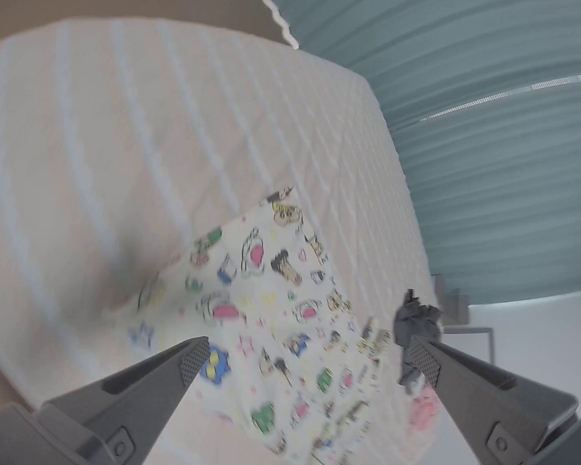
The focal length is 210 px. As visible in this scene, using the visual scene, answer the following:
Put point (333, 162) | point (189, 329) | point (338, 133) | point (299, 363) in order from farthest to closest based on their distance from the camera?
1. point (338, 133)
2. point (333, 162)
3. point (299, 363)
4. point (189, 329)

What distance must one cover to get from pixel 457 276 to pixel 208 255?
2.04 metres

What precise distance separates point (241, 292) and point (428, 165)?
1511 mm

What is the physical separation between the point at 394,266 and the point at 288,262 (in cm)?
55.9

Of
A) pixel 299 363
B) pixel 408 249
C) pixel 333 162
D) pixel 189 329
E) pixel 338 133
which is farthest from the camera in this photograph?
pixel 408 249

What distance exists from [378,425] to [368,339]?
34.1 centimetres

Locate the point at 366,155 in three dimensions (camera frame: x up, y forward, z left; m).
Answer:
(0.273, 0.697, -0.264)

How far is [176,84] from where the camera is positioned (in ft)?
0.79

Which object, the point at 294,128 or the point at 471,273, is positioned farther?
the point at 471,273

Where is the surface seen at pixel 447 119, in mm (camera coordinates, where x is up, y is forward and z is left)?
(724, 1043, -973)

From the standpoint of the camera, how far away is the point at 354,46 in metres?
1.12

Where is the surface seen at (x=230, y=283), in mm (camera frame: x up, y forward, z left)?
(-58, 243, 70)

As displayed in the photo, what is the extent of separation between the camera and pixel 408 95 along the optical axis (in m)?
1.11

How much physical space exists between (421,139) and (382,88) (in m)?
0.43

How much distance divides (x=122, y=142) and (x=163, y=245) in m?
0.12

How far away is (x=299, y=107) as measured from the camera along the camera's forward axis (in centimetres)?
44.4

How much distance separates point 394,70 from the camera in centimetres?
107.1

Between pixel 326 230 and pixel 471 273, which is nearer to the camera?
pixel 326 230

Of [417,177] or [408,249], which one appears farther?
[417,177]

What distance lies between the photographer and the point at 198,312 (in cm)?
20.0

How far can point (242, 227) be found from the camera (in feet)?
0.92

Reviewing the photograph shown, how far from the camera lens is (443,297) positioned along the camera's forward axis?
162.5 cm

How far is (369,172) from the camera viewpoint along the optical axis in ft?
2.23
